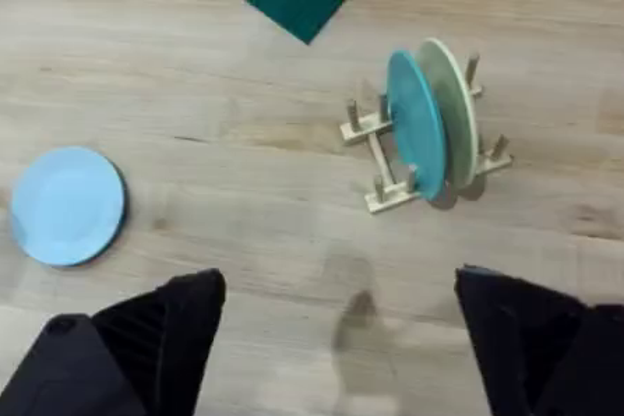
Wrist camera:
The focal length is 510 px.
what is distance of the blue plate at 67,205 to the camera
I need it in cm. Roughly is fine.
Approx. 49 centimetres
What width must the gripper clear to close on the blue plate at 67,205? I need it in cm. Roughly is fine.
Approx. 12 centimetres
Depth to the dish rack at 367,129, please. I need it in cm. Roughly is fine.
Approx. 45 centimetres
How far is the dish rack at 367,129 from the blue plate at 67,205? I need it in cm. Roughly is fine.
Approx. 29 centimetres
